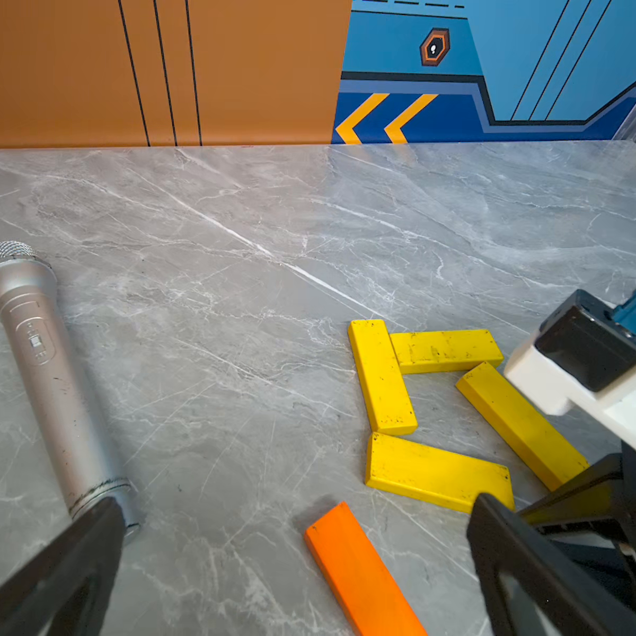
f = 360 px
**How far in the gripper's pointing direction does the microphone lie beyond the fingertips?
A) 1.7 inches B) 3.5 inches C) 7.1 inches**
C

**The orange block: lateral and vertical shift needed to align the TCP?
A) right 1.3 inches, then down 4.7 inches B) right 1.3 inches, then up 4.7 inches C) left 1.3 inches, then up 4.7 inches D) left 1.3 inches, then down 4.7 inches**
A

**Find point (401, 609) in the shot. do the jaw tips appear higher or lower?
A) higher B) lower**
A

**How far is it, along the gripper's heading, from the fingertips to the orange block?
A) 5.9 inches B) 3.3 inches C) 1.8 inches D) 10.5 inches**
C

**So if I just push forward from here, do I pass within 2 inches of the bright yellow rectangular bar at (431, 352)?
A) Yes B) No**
B

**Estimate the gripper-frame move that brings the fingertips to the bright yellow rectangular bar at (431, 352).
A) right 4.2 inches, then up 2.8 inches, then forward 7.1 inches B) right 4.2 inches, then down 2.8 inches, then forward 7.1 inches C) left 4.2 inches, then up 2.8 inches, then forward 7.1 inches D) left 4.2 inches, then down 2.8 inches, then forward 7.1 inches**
B

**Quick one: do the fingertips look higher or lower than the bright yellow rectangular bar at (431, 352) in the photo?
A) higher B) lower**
B

